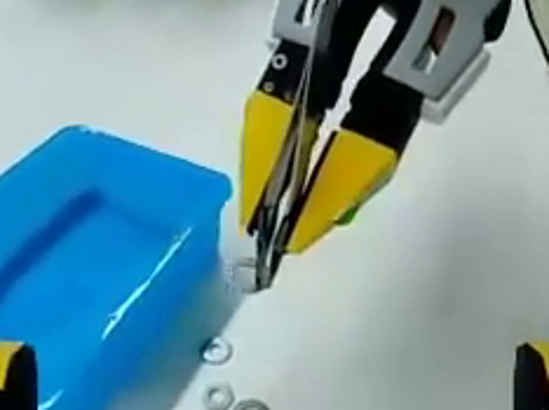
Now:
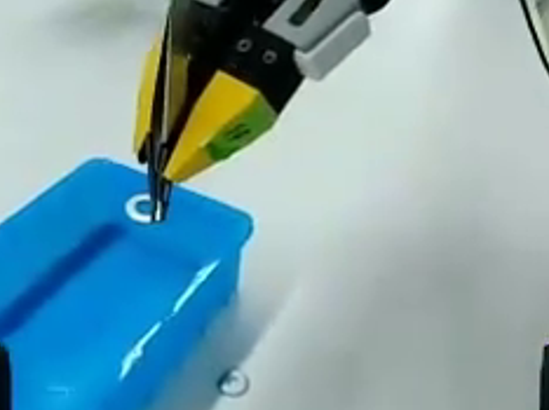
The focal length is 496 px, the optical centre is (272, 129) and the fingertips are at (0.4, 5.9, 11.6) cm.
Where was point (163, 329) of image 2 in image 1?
[142, 297]
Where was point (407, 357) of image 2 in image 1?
[392, 323]
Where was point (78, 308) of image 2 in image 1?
[59, 279]
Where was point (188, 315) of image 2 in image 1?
[167, 281]
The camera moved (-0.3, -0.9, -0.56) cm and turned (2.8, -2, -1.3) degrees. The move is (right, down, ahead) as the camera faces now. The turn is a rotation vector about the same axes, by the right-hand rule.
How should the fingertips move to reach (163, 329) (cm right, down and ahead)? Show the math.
Same point in image 1: (142, 297)
Lens distortion: too large to triangulate
Depth ≈ 20.6 cm
Right of the camera ≈ -4.9 cm
Down from the camera ≈ 9.0 cm
Offset = (right, down, depth) - fingertips = (-4.9, 9.0, 20.6) - (0.4, 5.9, 11.6) = (-5.3, 3.1, 9.0) cm
Between the fingers? no
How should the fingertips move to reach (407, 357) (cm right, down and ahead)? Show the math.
Same point in image 1: (392, 323)
Lens distortion: too large to triangulate
Depth ≈ 25.5 cm
Right of the camera ≈ 7.7 cm
Down from the camera ≈ 13.0 cm
Offset = (right, down, depth) - fingertips = (7.7, 13.0, 25.5) - (0.4, 5.9, 11.6) = (7.3, 7.1, 13.9) cm
Between the fingers? no
